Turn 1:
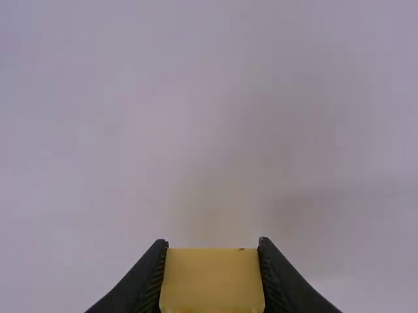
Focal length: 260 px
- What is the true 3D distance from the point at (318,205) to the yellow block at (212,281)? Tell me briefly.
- I get 0.072 m.
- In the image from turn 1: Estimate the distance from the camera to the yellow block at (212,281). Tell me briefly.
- It's about 0.081 m away.
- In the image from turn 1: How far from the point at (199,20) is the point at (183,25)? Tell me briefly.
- About 0.008 m, straight-line.
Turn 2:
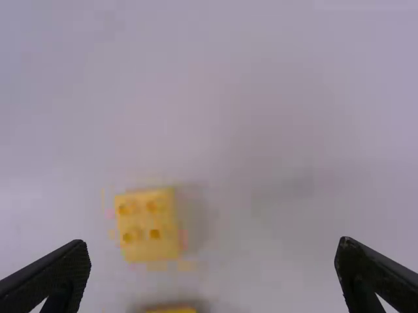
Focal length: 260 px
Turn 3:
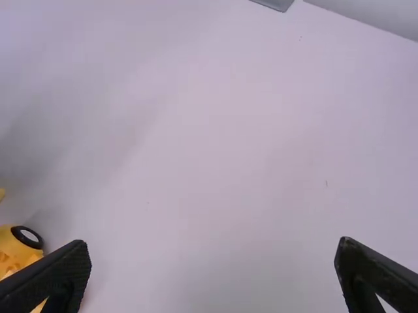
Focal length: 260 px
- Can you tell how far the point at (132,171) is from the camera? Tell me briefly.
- Close to 0.244 m.
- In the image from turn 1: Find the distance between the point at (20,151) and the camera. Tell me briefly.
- Approximately 0.142 m.
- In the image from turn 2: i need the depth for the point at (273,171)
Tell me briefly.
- 0.152 m from the camera.
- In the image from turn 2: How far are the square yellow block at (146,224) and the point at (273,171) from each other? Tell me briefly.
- Approximately 0.078 m.
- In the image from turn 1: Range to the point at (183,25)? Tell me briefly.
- Maybe 0.121 m.
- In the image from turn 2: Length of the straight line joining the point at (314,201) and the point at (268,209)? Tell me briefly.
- Just about 0.028 m.
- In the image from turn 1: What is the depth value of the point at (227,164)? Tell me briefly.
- About 0.129 m.
